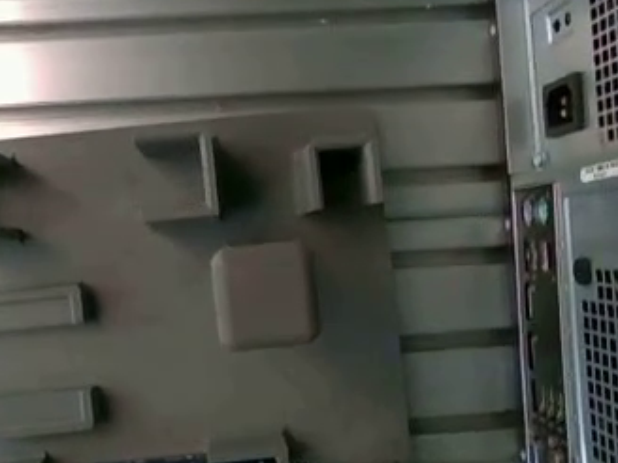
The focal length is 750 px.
(1) What's the depth of the surface at (200, 407) in this frame? Answer in millimeters. Roughly is fine. Reply in plain English.
Solution: I'd say 344 millimetres.
(2) Estimate how far from the lens the surface at (113, 12) is. Answer in millimeters. Roughly is fine. Reply in plain English.
Solution: The surface at (113, 12) sits about 350 millimetres away.
(3) The surface at (113, 12) and the surface at (336, 32): distance? Answer in millimeters. Roughly is fine. Reply in plain English.
Solution: approx 108 millimetres
(4) How far is the surface at (234, 72) located from the surface at (266, 168)? Answer in millimeters. Roughly is fine. Reply in plain English.
Solution: I'd say 50 millimetres.
(5) How far does the surface at (336, 32) lie from the point of view of this shot? Answer in millimeters. Roughly is fine. Reply in plain English.
Solution: Looks like 363 millimetres.
